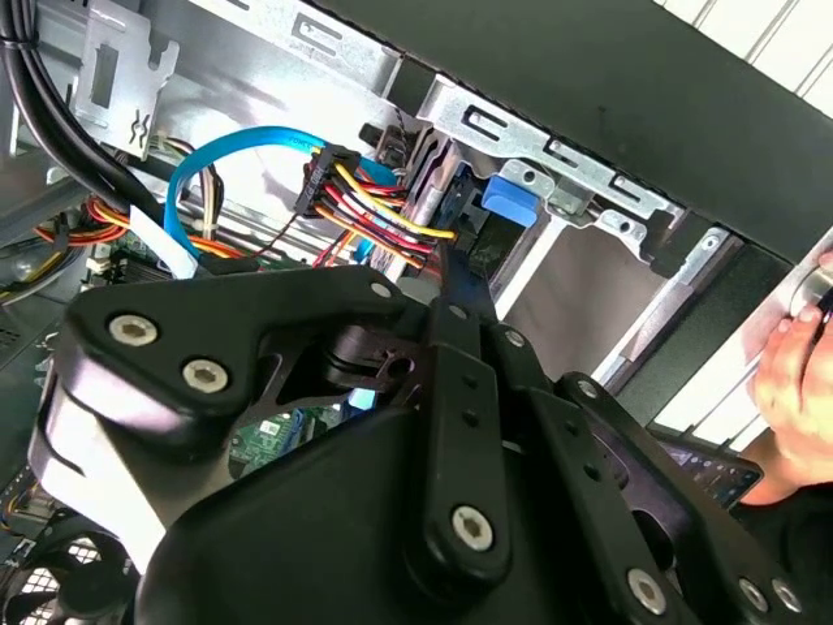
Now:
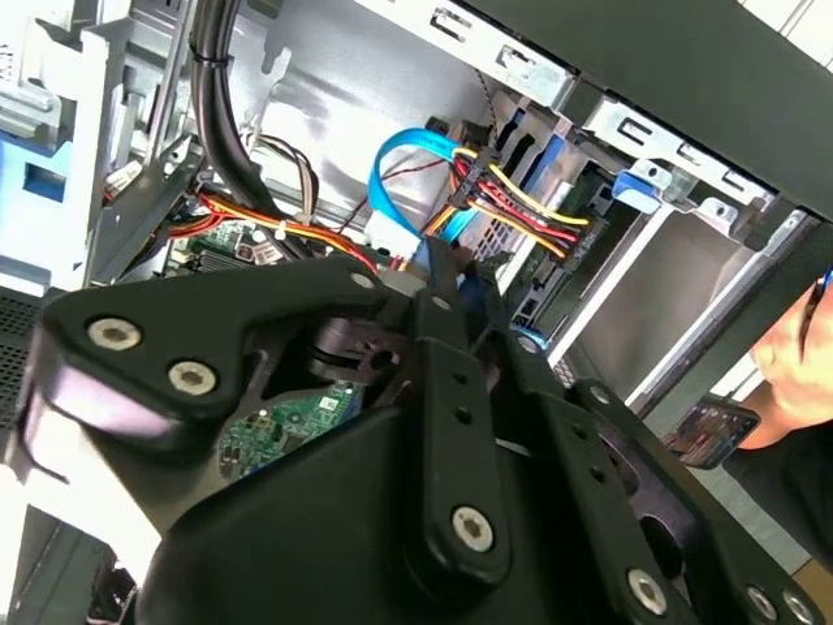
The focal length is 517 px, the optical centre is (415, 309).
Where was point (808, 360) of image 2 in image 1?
[807, 407]
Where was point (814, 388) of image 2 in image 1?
[816, 440]
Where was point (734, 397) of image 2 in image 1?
[732, 445]
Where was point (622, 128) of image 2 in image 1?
[468, 118]
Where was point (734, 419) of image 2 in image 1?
[731, 472]
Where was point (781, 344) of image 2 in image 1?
[779, 384]
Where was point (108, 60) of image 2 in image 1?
out of view
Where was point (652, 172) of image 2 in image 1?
[528, 176]
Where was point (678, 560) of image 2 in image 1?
on the gripper
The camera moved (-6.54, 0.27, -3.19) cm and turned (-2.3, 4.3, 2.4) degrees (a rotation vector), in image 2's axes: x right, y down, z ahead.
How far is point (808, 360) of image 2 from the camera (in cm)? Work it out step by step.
In image 1: (807, 407)
Lens distortion: small
Without the rotation = (807, 407) rotated by (2.3, -4.3, -2.4) degrees = (750, 366)
Disparity in x = 750 - 808 = -58 px
Pixels from centre = 750 - 415 = 335 px
Depth = (focal length * move right - pixels from centre * move ahead) / disparity = (517 * (-6.54) - 335 * (-3.19)) / (-58) = (-3381.18 - (-1068.65)) / (-58) = -2312.53 / (-58) = 39.9 cm
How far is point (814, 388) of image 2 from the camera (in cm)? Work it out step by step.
In image 1: (816, 440)
Lens distortion: small
Without the rotation = (816, 440) rotated by (2.3, -4.3, -2.4) degrees = (759, 397)
Disparity in x = 759 - 814 = -55 px
Pixels from centre = 759 - 415 = 344 px
Depth = (focal length * move right - pixels from centre * move ahead) / disparity = (517 * (-6.54) - 344 * (-3.19)) / (-55) = (-3381.18 - (-1097.36)) / (-55) = -2283.82 / (-55) = 41.5 cm
